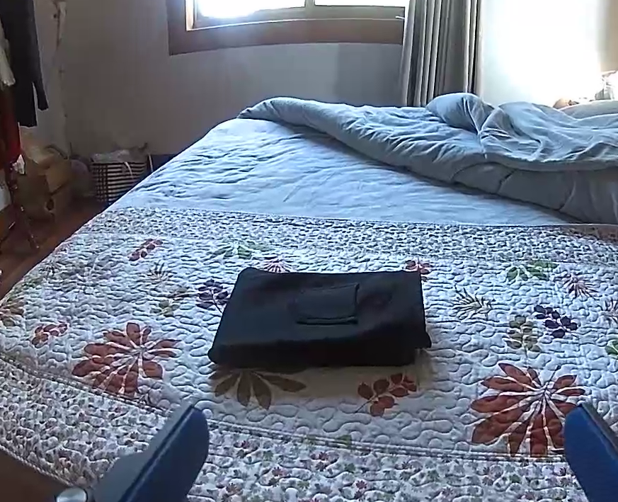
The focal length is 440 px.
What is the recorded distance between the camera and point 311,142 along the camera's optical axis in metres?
1.645

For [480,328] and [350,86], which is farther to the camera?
[350,86]

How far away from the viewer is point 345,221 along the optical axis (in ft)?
3.511

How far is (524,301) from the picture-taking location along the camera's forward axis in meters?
0.710

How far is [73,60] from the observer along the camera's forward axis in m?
2.505

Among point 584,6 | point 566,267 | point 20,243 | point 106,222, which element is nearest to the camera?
point 566,267

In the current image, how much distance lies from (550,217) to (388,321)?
0.661 m

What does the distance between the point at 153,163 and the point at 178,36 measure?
82.7cm

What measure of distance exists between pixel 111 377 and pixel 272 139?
1.246 meters

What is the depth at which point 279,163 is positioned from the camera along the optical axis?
4.849 feet

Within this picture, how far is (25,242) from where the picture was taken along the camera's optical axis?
218.5cm

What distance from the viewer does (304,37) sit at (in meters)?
2.241

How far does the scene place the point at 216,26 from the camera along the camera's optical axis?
2305 millimetres

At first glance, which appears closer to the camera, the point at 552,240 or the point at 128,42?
the point at 552,240

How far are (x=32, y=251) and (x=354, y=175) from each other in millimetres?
1872

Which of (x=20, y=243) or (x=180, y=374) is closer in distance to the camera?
(x=180, y=374)

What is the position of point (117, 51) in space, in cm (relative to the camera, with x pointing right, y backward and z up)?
(-129.0, -245.3, 130.5)

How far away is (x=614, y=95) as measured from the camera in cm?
163.0

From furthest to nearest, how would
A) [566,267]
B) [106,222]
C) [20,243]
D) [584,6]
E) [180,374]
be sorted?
[20,243] → [584,6] → [106,222] → [566,267] → [180,374]

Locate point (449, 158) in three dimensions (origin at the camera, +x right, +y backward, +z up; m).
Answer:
(0.412, -1.247, 0.285)

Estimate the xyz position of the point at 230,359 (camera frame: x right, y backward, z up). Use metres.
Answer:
(-0.119, -0.628, -0.157)

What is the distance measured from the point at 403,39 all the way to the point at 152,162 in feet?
5.600

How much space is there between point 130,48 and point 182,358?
2519mm
